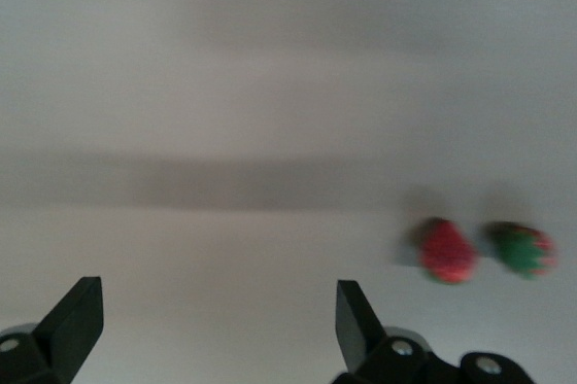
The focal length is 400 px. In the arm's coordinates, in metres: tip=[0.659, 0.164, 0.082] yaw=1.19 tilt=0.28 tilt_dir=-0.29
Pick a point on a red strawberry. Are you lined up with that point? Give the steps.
Red strawberry: at (447, 256)
Where the gripper would land: (226, 187)
Offset right in the image ≈ 0.132 m
Offset up in the image ≈ -0.039 m
Image right, in the arm's axes = (cos(yaw), sin(yaw)) = (cos(1.19), sin(1.19)) = (0.372, 0.928)
Image up, in the arm's axes = (-sin(yaw), cos(yaw)) = (-0.928, 0.372)
Move = offset right · image right + offset up · image up = 0.132 · (0.372, 0.928) + (-0.039) · (-0.928, 0.372) = (0.085, 0.108) m
Target = tip + move = (0.659, 0.164) + (0.085, 0.108) = (0.744, 0.272) m
Length of the move = √(0.085² + 0.108²) = 0.137 m
Lined up (within 0.02 m)? 0.137 ≥ 0.02, so no
